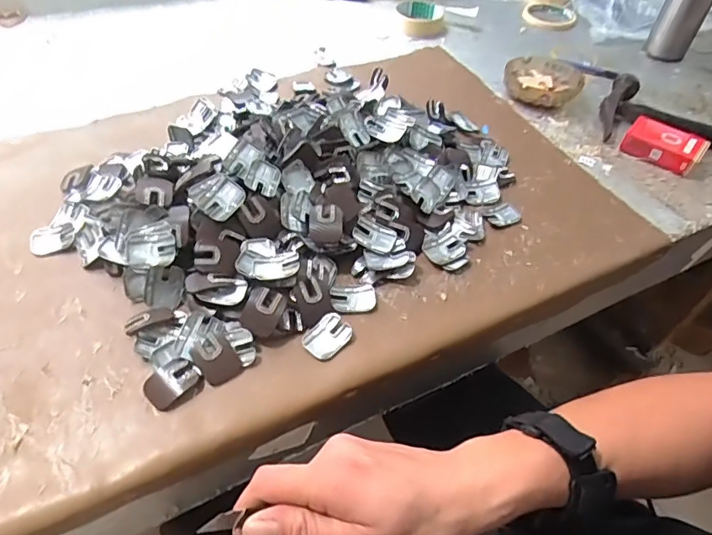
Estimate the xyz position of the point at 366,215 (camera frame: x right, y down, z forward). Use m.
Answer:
(0.011, -0.050, 0.489)

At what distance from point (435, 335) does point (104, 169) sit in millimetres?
390

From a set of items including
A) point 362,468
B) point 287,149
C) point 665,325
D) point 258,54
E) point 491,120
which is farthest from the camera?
point 665,325

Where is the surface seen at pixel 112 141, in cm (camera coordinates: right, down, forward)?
(-28.1, -14.4, 58.8)

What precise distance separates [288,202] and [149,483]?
0.261 meters

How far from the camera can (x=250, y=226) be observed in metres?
0.455

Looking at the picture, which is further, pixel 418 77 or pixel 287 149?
pixel 418 77

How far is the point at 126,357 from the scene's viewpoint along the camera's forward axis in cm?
39.9

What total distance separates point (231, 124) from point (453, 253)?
31.8 cm

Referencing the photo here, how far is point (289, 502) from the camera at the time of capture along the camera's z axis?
263 mm

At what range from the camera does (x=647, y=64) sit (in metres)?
0.809

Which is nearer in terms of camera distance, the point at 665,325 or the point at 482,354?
the point at 482,354

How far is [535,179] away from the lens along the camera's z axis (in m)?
0.588

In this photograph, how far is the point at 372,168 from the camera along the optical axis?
53.1 cm

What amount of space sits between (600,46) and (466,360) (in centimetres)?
65.4

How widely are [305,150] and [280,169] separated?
36 millimetres

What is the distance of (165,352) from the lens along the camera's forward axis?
39.5 centimetres

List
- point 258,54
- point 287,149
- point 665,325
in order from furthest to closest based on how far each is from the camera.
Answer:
point 665,325
point 258,54
point 287,149

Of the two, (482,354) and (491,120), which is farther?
(491,120)

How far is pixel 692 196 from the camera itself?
0.576 metres

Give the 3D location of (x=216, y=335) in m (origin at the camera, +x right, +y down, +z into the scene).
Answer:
(-0.111, 0.054, 0.399)

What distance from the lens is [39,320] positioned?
42.3 centimetres

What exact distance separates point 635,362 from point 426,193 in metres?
0.935
